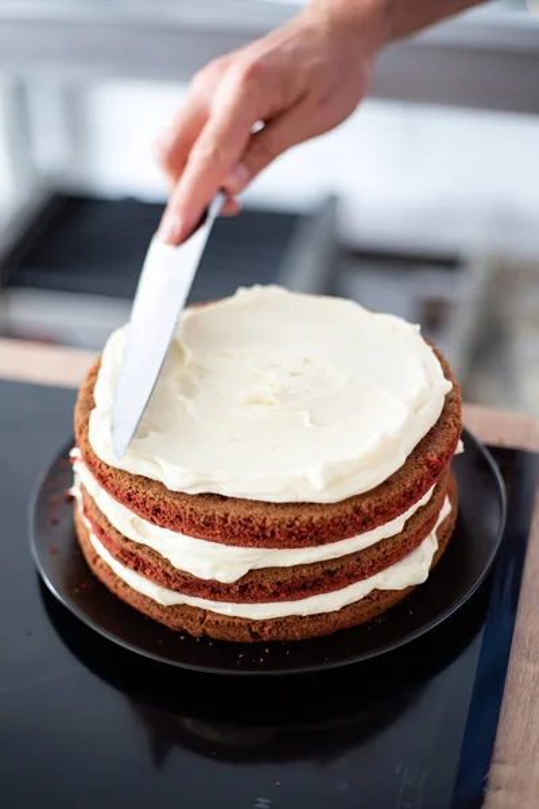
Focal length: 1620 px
- the black round plate seen at [276, 655] span across: 24.2 cm
- camera depth of the layer cake seen at [271, 468]: 85.1 cm
- width (the layer cake seen at [271, 468]): 22.2 cm
